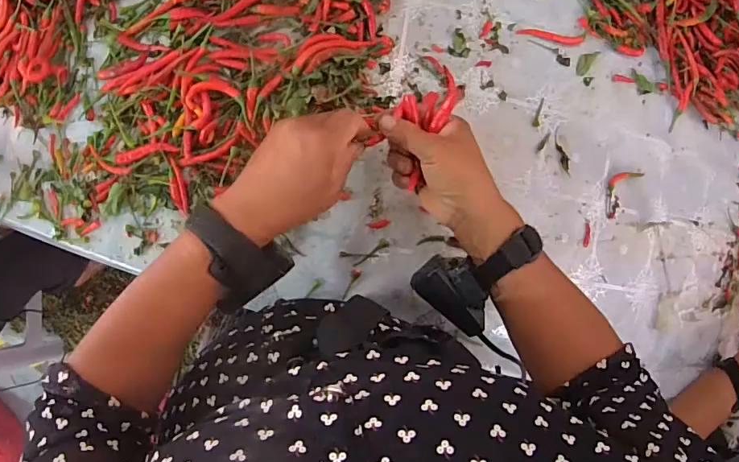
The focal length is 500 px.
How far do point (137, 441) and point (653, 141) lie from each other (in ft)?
1.919

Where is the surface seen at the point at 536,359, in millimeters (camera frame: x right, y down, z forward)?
(135, 104, 372)

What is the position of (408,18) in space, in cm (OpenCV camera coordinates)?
(4.6, -21.3, 47.0)

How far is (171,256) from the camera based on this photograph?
1.047 feet

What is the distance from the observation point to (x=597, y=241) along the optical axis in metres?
0.509

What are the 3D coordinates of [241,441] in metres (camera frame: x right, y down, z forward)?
(-0.058, 0.104, 0.220)

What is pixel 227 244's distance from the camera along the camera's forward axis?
327mm

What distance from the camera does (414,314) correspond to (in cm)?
49.2

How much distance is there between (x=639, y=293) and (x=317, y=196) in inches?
16.09

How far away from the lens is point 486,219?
38.0 cm

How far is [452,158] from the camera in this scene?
38.1 centimetres

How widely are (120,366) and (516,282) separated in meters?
0.293

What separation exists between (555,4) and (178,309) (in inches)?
19.23

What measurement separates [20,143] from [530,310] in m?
0.535

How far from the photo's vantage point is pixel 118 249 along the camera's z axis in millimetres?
461

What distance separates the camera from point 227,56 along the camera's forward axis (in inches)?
17.56

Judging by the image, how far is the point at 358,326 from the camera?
1.205 feet
